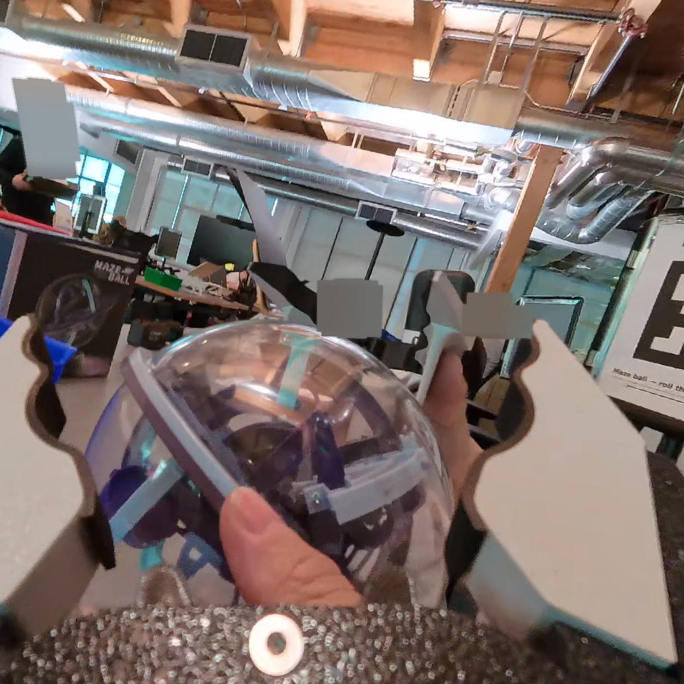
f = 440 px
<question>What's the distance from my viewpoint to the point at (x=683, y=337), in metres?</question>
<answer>The depth is 0.69 m.</answer>
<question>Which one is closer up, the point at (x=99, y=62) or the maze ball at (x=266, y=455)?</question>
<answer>The nearer one is the maze ball at (x=266, y=455).</answer>
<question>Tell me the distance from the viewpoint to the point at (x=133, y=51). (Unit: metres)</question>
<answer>Approximately 3.97 m.</answer>
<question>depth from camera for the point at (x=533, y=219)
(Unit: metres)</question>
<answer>It's roughly 4.07 m from the lens.</answer>
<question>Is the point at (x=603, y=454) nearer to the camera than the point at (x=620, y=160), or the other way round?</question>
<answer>The point at (x=603, y=454) is nearer the lens.</answer>
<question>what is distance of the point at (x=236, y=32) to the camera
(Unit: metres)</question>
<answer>Its depth is about 3.69 m.</answer>
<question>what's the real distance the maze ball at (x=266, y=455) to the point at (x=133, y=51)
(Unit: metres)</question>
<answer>5.18 m</answer>
